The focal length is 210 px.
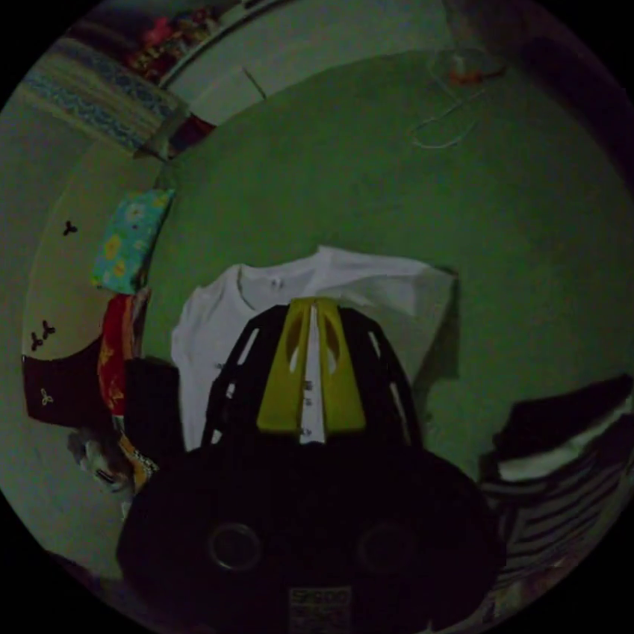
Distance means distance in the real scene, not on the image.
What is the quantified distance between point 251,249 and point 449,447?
482mm

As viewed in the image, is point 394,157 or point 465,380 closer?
point 465,380

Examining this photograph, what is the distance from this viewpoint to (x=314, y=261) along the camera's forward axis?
0.318 metres

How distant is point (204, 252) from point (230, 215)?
0.121m

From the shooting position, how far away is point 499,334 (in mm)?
200

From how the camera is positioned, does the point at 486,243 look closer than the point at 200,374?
Yes

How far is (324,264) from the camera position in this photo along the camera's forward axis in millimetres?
307

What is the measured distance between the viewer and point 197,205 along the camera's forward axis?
58.0 centimetres

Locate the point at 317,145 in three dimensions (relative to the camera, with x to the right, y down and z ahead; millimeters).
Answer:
(2, -389, 387)

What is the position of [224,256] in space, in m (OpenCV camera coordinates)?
(-0.219, -0.141, 0.456)

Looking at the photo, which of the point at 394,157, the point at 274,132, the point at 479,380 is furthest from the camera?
the point at 274,132

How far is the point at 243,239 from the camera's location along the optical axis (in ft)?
1.424

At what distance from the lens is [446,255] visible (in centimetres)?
24.3

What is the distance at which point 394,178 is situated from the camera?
293mm

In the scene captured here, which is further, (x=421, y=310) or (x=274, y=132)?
(x=274, y=132)

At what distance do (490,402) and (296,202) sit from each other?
18.05 inches

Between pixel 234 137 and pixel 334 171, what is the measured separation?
56.9 cm

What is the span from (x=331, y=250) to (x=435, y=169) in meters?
0.227

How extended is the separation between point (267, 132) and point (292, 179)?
305 mm

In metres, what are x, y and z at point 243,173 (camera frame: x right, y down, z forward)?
(-0.208, -0.403, 0.492)

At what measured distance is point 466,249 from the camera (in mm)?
231

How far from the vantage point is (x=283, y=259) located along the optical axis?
0.368m

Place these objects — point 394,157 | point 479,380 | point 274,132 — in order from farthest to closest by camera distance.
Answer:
point 274,132, point 394,157, point 479,380
